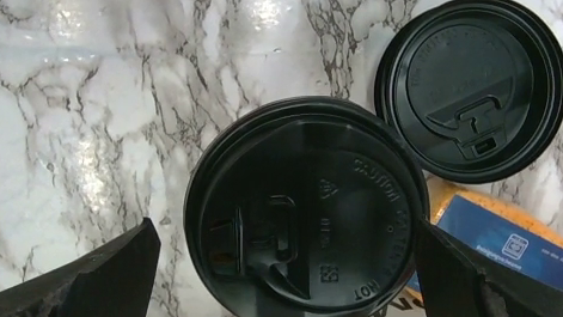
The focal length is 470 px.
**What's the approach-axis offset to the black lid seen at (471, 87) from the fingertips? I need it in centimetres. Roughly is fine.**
11 cm

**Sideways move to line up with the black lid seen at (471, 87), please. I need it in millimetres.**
95 mm right

